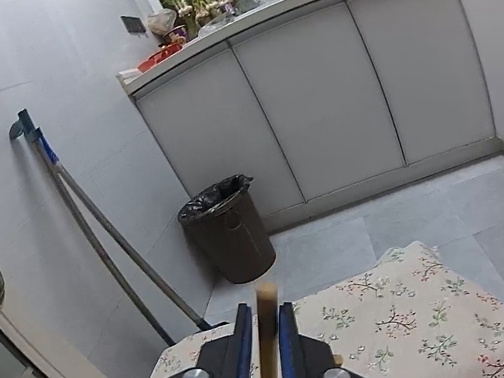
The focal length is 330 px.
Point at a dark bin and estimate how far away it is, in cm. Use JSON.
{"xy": [221, 219], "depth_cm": 99.0}
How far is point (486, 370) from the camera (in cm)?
27.2
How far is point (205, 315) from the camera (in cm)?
107.3
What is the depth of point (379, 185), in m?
1.158
